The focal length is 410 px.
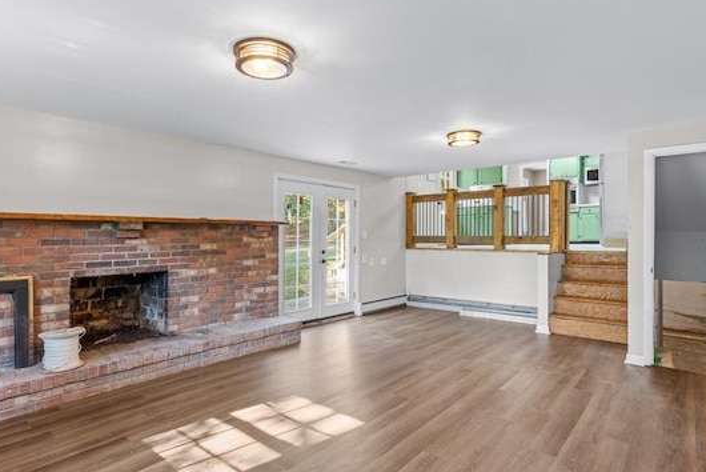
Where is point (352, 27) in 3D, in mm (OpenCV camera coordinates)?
(-3, -1048, 2010)

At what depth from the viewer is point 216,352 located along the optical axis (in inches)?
164

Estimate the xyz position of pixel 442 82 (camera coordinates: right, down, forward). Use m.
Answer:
(0.61, -1.05, 2.74)

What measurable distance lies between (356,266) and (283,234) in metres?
1.60

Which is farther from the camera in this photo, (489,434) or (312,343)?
(312,343)

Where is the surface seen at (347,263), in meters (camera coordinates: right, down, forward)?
(-0.09, 0.43, 6.55)

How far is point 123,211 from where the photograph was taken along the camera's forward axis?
4026 mm

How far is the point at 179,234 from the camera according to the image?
4.32m

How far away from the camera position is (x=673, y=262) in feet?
14.5

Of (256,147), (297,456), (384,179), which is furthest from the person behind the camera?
(384,179)

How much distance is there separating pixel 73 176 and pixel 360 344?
343 centimetres

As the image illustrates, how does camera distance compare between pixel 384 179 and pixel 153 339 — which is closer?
pixel 153 339

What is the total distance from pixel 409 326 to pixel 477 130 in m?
3.06

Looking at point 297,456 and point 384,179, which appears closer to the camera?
point 297,456

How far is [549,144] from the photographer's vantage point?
4643 mm

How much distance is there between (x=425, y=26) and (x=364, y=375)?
9.84 ft

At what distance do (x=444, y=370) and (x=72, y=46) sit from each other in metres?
3.82

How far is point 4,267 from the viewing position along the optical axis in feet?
10.5

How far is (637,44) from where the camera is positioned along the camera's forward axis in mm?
2169

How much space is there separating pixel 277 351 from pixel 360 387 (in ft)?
4.65

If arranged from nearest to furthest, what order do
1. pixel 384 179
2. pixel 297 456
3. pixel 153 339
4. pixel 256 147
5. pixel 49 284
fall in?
1. pixel 297 456
2. pixel 49 284
3. pixel 153 339
4. pixel 256 147
5. pixel 384 179

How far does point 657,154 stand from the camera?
12.9 ft

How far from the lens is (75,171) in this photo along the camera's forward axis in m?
3.72
